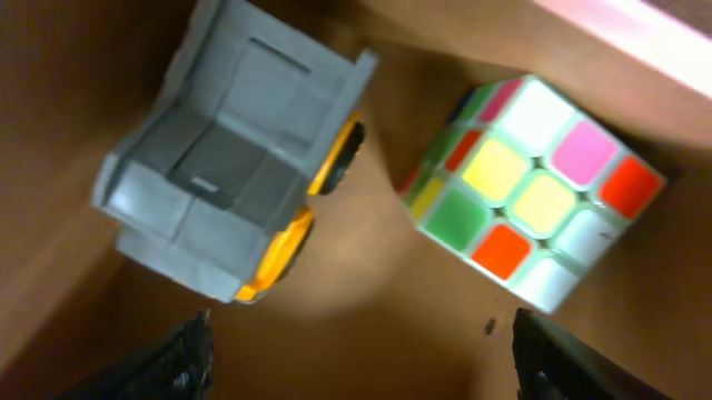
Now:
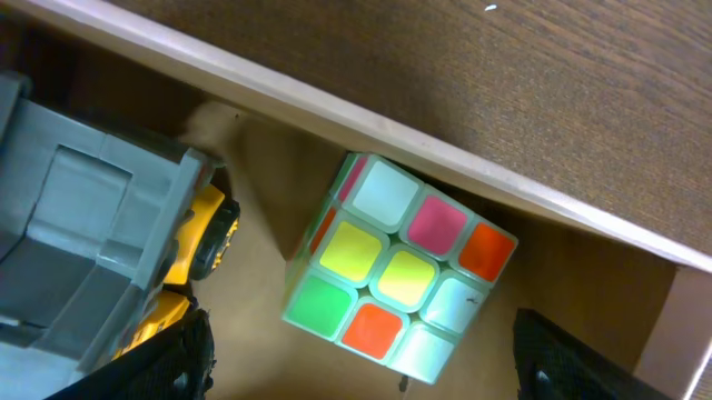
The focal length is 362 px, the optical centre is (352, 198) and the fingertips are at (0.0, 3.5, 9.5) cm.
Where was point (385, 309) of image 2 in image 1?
[517, 232]
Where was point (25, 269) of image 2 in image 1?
[216, 148]
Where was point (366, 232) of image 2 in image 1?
[512, 152]
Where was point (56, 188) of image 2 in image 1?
[244, 78]
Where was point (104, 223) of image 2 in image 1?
[281, 115]
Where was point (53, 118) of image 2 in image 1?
[251, 11]
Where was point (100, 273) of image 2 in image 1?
[272, 162]
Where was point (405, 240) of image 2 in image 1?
[548, 165]
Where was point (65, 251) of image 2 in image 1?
[244, 138]
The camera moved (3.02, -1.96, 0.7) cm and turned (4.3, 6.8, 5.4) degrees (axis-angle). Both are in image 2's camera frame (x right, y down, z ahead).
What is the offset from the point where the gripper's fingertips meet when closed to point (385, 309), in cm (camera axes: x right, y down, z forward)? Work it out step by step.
Same point in image 1: (517, 232)
Lens distortion: small
Corrected for the turn = (517, 232) rotated by (-4.3, -6.8, -5.4) degrees = (472, 244)
Disparity in x = 472 - 385 = 87 px
Pixels from centre = 472 - 352 = 120 px
Depth = (focal length × move right - pixels from centre × move ahead) / disparity = (362 × 3.02 - 120 × 0.7) / 87 = (1093.24 - 84) / 87 = 1009.24 / 87 = 11.6 cm
Right of the camera = (x - centre x) × depth / focal length = (385 - 352) × 11.6 / 362 = 1.1 cm
Down from the camera = (y - centre y) × depth / focal length = (309 - 198) × 11.6 / 362 = 3.6 cm
Offset = (right, down, depth) - fingertips = (1.1, 3.6, 11.6) - (0.0, 3.5, 9.5) = (1.1, 0.1, 2.1) cm
Would closing now pinch that exact spot? no
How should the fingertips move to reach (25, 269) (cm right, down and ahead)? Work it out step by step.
Same point in image 1: (216, 148)
Lens distortion: small
Corrected for the turn = (216, 148) rotated by (-4.3, -6.8, -5.4) degrees = (162, 189)
Disparity in x = 162 - 25 = 137 px
Pixels from centre = 162 - 352 = -190 px
Depth = (focal length × move right - pixels from centre × move ahead) / disparity = (362 × 3.02 - (-190) × 0.7) / 137 = (1093.24 - (-133)) / 137 = 1226.24 / 137 = 9.0 cm
Right of the camera ≈ -8.3 cm
Down from the camera ≈ 1.8 cm
Offset = (right, down, depth) - fingertips = (-8.3, 1.8, 9.0) - (0.0, 3.5, 9.5) = (-8.3, -1.7, -0.5) cm
Would closing now pinch that exact spot? no
